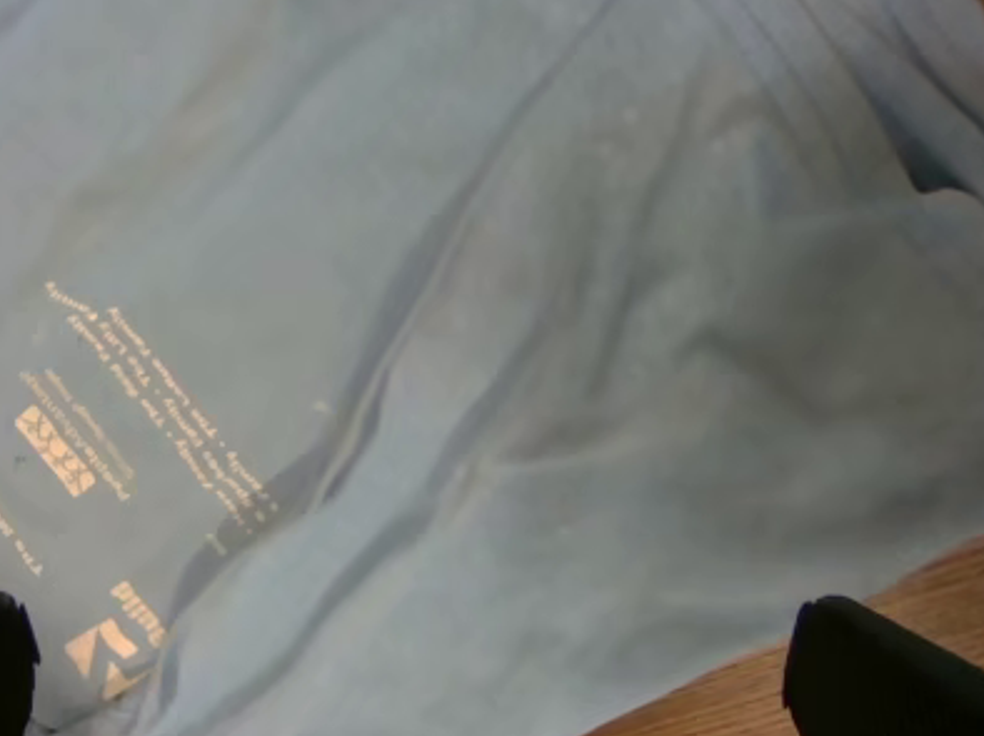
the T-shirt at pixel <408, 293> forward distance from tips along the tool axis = 15.8 centimetres.
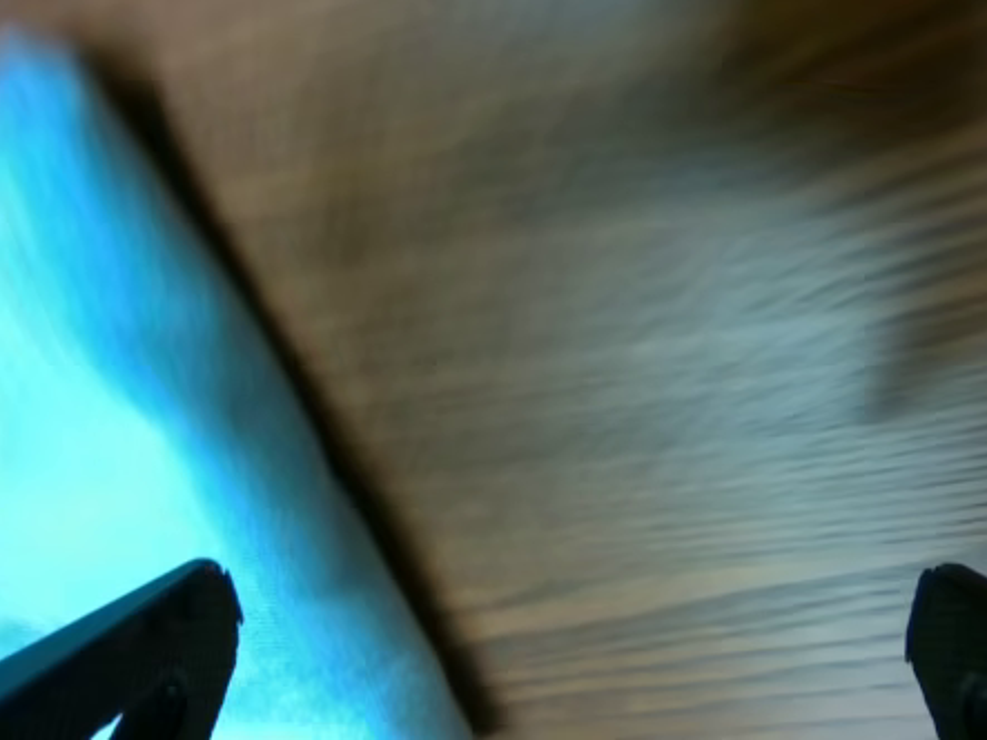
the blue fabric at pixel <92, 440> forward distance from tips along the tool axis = 4.1 centimetres.
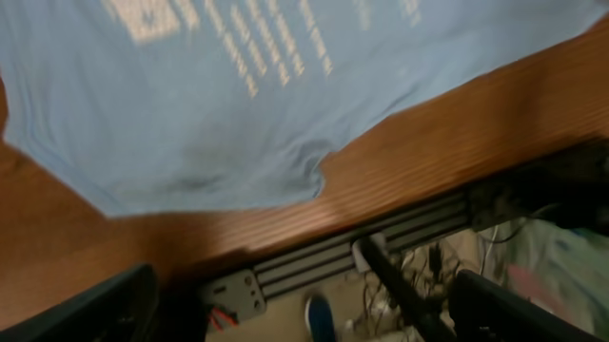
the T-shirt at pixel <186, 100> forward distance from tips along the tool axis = 26.8 centimetres.
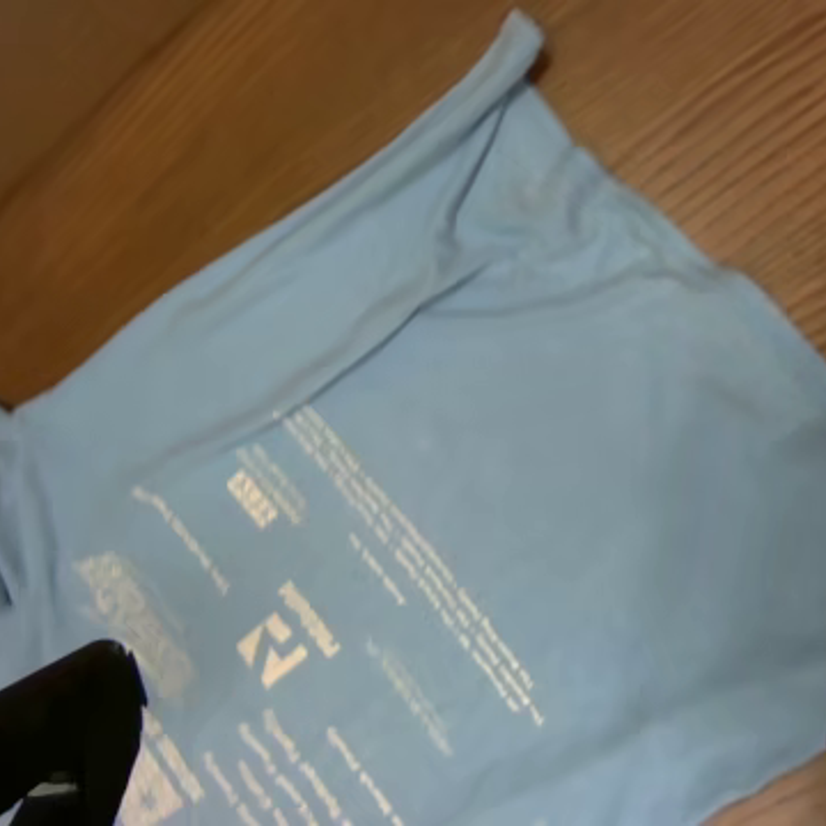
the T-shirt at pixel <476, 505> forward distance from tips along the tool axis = 31.9 centimetres.
